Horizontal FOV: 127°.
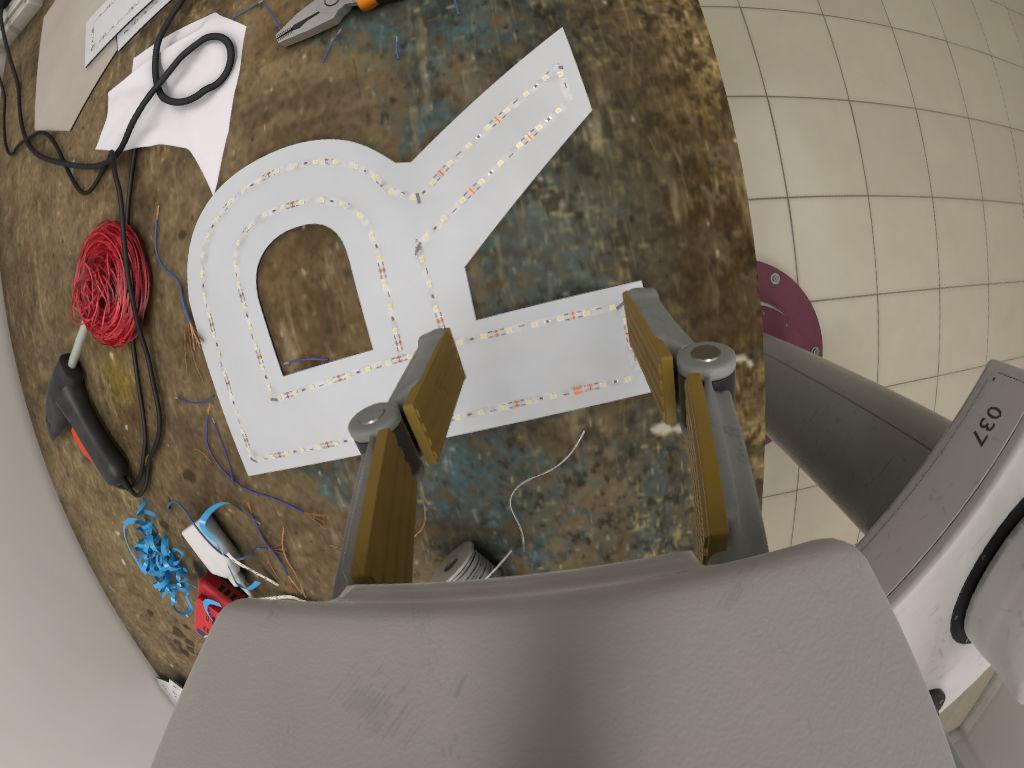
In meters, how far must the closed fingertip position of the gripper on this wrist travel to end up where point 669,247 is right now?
0.158

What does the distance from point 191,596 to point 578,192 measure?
59.4 centimetres

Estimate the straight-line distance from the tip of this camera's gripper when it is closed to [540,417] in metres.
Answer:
0.148

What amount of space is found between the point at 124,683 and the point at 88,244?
0.670 m

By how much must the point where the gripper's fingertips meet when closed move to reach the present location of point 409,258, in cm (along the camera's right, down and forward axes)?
(-7.9, -7.2, 12.2)

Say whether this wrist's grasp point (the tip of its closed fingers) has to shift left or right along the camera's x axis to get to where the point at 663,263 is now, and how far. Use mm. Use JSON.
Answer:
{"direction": "right", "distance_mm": 86}

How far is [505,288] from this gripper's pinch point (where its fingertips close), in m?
0.135

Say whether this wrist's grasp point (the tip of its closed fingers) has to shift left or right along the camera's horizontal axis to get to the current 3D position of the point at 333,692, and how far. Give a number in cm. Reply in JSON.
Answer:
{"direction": "left", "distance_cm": 3.2}

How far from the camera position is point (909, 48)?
2.386 ft

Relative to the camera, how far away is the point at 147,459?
369 mm

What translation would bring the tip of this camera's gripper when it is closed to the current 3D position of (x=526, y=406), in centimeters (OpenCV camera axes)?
(-0.1, 2.6, 14.0)

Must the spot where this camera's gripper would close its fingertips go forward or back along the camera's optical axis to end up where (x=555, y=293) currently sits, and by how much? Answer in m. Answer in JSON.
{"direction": "forward", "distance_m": 0.121}

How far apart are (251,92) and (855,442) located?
0.682 m

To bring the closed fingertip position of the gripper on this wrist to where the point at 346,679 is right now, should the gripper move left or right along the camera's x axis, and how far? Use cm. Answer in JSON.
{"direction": "left", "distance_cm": 3.0}

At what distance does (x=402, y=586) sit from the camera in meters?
0.064

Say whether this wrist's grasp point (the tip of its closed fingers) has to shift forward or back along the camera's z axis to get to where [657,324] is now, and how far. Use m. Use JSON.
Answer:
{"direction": "back", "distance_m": 0.030}

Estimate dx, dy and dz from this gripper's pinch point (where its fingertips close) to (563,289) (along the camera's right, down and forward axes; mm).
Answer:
(22, -50, 120)

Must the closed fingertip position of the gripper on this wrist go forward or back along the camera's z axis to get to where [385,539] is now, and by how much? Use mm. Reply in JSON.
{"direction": "back", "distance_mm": 72}

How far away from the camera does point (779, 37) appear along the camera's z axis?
806 millimetres

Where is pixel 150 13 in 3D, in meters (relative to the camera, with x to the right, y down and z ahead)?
(-0.357, -0.366, 0.249)
